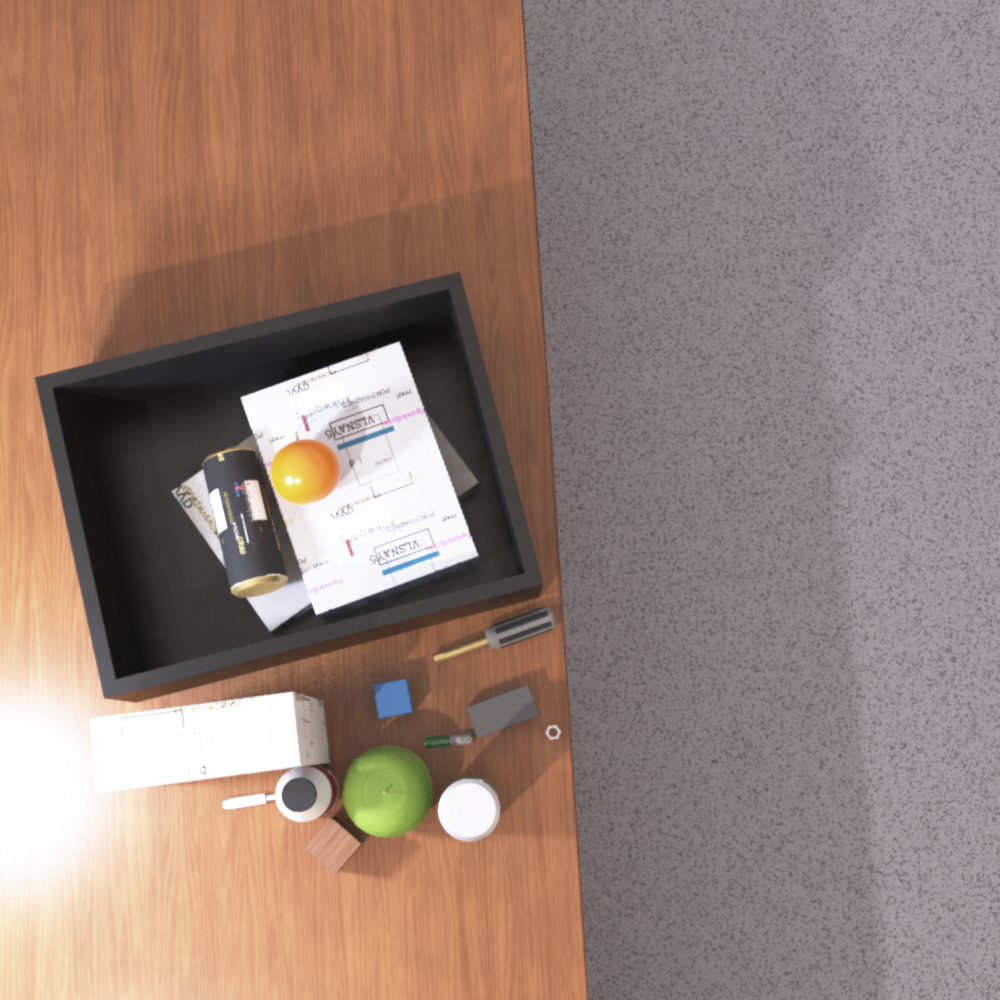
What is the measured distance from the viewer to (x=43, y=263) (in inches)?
58.26

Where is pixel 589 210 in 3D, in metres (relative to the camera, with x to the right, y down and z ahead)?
(0.130, -0.421, 2.135)

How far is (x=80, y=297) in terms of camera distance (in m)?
1.47

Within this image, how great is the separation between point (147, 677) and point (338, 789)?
0.22 m

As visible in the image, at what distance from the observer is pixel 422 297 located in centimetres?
135.8

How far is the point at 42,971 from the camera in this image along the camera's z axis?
4.478 feet

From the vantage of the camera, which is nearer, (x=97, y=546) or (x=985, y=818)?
(x=97, y=546)

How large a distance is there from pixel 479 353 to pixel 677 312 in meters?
0.83

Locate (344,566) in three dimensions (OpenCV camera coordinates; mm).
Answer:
(-145, 62, 1366)

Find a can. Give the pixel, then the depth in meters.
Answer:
(244,522), 1.342 meters

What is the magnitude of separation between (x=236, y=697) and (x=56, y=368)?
0.38 meters

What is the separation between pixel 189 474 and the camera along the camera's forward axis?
144.1cm

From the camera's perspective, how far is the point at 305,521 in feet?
4.50

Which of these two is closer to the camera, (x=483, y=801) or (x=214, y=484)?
(x=483, y=801)

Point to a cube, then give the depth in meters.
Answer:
(393, 698), 1.377 meters

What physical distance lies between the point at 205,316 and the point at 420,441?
269 mm

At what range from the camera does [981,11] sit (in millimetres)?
2191

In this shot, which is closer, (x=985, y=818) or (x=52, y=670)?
(x=52, y=670)

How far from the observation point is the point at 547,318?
6.914 ft
